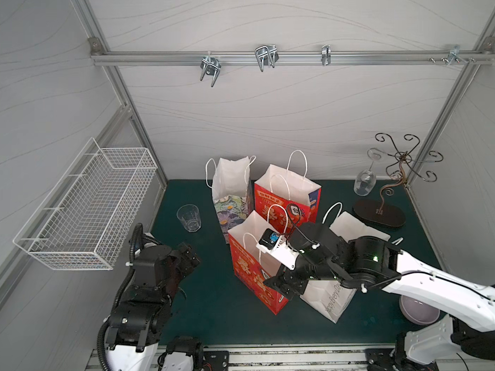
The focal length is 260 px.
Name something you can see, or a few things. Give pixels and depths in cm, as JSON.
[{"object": "leftmost metal hook clamp", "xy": [213, 65], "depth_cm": 80.9}, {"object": "horizontal aluminium rail", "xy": [98, 57], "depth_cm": 78.1}, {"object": "scrolled metal glass rack", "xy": [388, 215], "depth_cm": 108.6}, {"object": "wine glass", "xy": [365, 183], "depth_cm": 94.5}, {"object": "white wire basket", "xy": [86, 221], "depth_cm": 69.7}]
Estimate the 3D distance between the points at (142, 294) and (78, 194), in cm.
40.0
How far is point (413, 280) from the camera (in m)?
0.404
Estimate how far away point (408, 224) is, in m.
1.082
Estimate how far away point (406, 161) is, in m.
0.861
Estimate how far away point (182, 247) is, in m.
0.619
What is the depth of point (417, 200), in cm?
123.0
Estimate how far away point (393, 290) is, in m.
0.410
